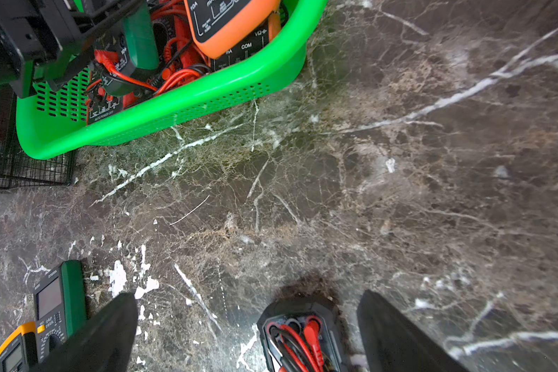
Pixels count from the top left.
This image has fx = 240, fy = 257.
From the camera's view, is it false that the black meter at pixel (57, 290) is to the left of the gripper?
no

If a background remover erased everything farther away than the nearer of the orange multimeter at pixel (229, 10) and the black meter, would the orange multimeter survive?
yes

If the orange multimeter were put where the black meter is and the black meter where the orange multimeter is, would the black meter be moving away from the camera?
no

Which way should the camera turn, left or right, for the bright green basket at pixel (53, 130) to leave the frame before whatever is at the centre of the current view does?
right

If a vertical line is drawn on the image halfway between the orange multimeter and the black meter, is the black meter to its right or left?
left

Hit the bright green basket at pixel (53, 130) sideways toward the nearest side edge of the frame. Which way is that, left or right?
left

